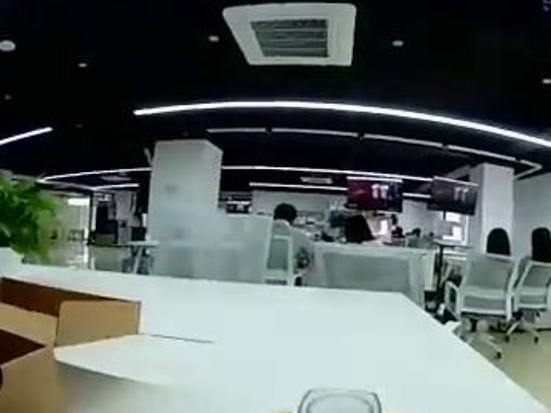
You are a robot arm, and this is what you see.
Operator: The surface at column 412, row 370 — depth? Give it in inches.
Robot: Around 15.9 in
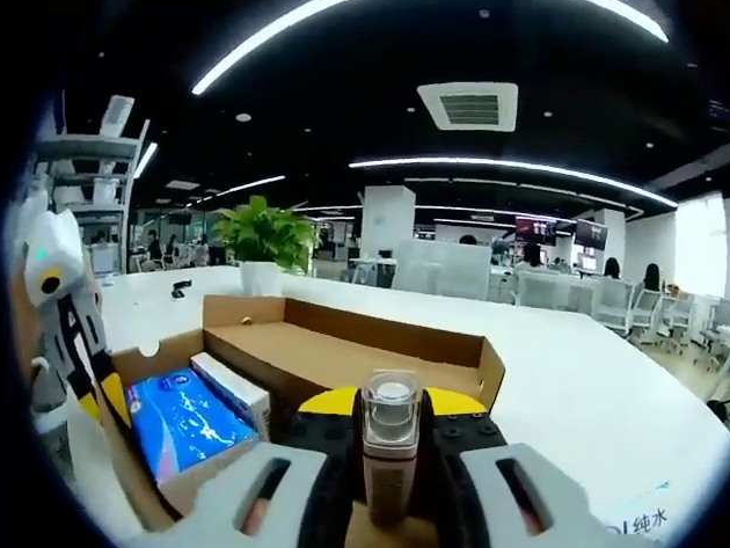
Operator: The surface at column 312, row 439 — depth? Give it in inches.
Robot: Around 2.4 in
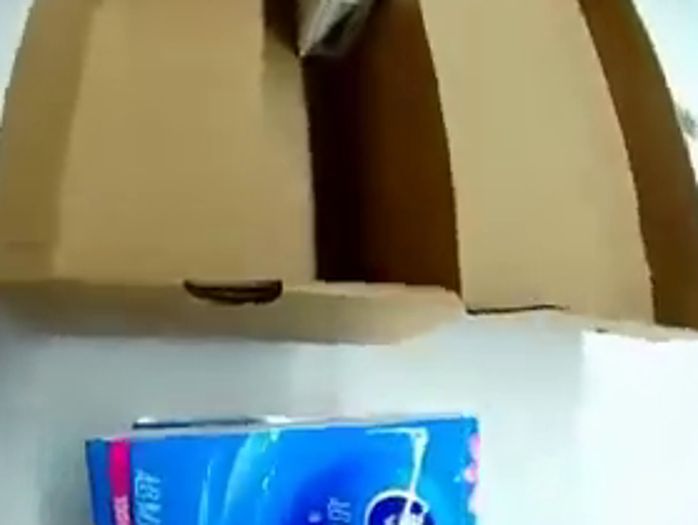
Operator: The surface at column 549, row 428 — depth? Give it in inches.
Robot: Around 11.1 in
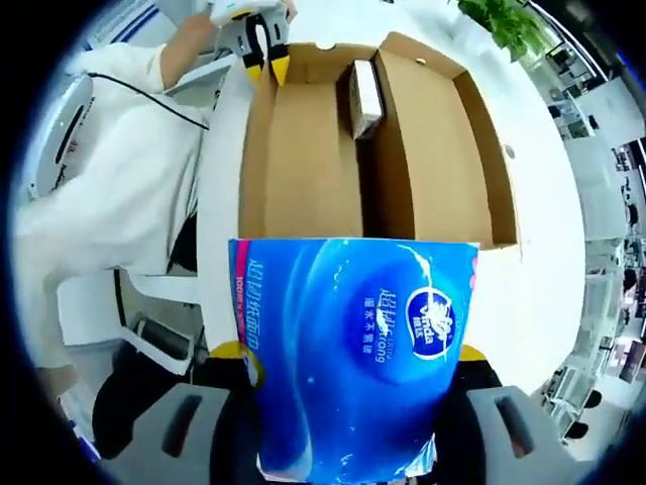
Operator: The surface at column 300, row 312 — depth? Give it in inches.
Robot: Around 2.4 in
